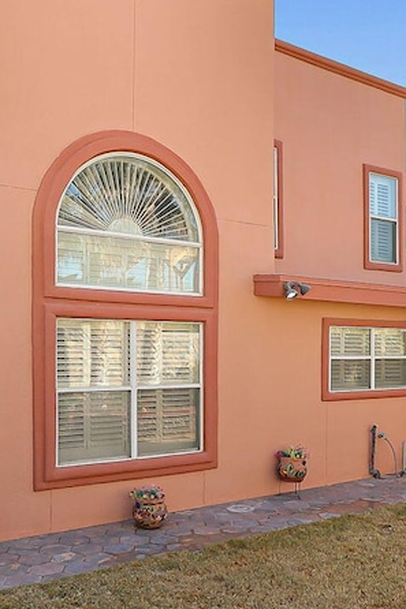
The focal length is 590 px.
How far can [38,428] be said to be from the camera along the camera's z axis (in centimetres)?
658

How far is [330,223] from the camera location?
10589 millimetres

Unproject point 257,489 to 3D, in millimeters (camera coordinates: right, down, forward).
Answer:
(809, 2746, 8455)

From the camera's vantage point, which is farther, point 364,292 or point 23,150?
point 364,292

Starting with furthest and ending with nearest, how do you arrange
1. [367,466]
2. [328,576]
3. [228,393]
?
[367,466] > [228,393] > [328,576]

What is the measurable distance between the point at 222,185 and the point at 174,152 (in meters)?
0.85

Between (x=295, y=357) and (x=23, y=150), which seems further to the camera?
(x=295, y=357)

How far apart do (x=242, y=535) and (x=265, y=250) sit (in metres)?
4.16

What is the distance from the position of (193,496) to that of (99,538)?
1.72 m

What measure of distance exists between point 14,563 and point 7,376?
2.02 meters

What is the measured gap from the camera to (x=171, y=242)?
26.4 ft

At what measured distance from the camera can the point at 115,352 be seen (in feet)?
24.4

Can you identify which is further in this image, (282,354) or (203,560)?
(282,354)

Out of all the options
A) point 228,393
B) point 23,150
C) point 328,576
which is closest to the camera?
point 328,576

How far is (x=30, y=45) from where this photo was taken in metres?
7.12

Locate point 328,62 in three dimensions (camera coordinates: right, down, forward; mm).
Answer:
(2136, -4045, 10747)

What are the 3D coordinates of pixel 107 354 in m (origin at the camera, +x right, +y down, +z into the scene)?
(-1.20, 0.65, 7.37)

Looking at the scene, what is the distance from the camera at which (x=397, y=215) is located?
38.0 ft

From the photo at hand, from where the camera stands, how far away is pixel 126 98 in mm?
7798

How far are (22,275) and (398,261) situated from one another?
7.48 metres

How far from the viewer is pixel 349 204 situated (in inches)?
428

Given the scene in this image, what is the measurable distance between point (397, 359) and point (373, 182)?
3330 mm

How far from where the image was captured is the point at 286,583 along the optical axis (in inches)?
202
